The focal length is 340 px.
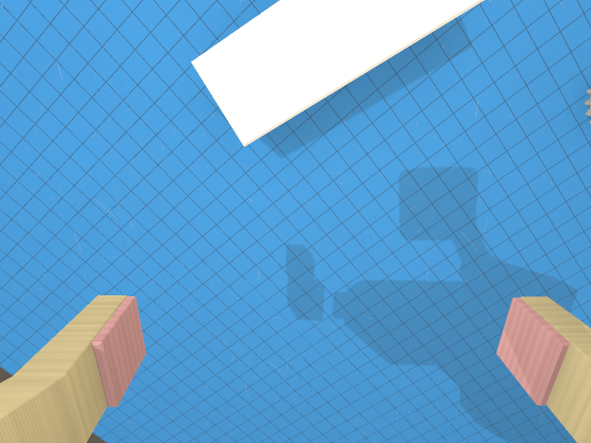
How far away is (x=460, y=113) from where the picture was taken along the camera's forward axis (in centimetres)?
18.5

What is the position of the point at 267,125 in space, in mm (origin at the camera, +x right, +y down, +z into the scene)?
(-12, -42, 147)

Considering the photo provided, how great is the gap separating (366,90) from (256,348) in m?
0.186

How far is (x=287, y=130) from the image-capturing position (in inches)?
7.49

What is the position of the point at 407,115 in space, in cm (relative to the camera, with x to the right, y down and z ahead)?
(6.2, -5.8, 18.6)

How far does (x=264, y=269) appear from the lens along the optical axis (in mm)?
221

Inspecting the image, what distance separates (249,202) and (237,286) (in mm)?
60

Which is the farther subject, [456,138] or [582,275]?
[582,275]

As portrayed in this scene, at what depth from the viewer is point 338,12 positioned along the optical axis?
0.132 metres

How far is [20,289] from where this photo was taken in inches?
9.13

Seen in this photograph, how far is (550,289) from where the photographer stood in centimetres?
22.1

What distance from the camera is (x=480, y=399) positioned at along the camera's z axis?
0.255 m

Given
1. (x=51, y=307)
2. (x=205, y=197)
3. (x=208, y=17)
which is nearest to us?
(x=208, y=17)

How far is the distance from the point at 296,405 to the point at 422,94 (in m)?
0.236

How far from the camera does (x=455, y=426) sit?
0.870 ft

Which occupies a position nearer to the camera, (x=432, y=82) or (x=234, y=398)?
(x=432, y=82)

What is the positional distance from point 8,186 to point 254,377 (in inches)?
8.09
